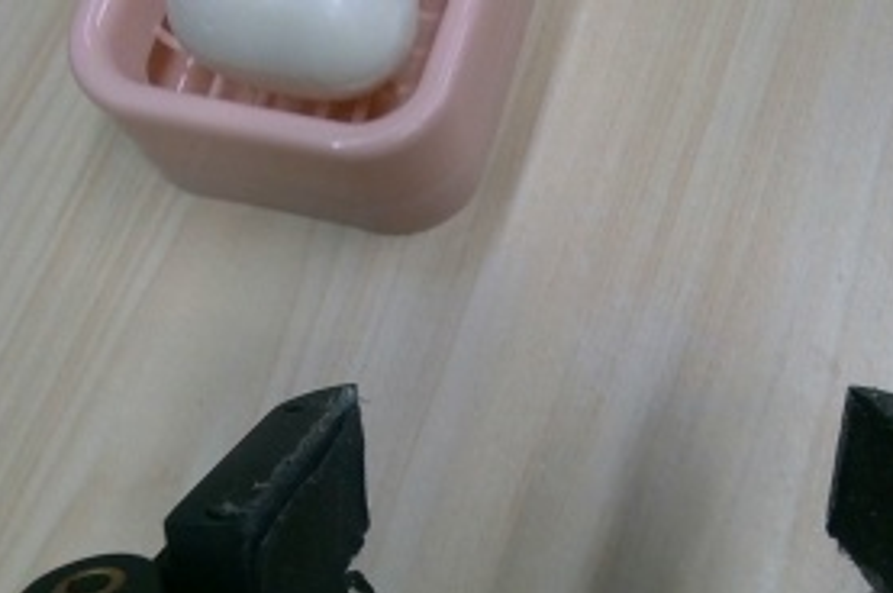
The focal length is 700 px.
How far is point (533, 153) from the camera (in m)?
0.17
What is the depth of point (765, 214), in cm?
16.2
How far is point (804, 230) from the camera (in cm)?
16.1
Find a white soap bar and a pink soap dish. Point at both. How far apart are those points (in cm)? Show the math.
White soap bar: pixel (317, 49), depth ≈ 13.3 cm
Pink soap dish: pixel (369, 162), depth ≈ 13.8 cm
Offset across the image ≈ 2.2 cm
Depth offset = 13.8 − 13.3 = 0.5 cm
Distance = √(offset across the image² + depth offset²) = √(2.2² + 0.5²) = 2.3 cm
